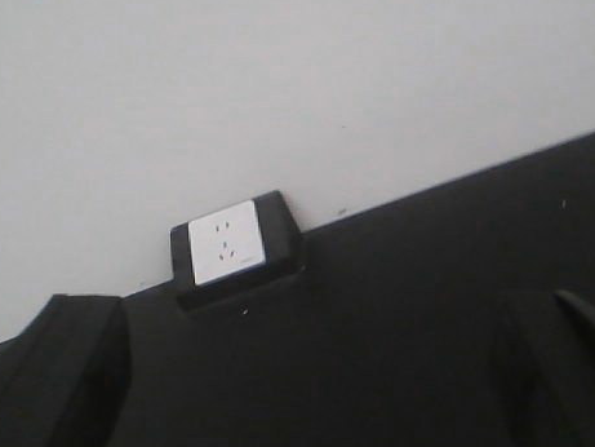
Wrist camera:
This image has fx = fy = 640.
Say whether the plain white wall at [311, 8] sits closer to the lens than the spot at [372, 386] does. No.
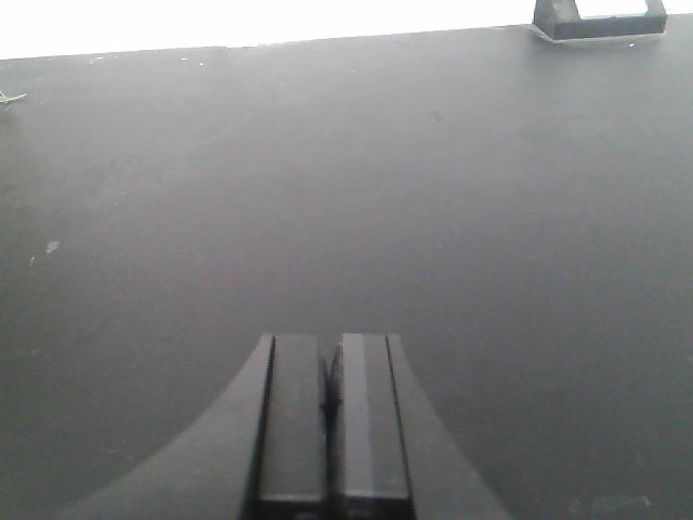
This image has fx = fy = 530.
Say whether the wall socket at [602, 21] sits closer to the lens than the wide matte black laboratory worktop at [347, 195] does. No.
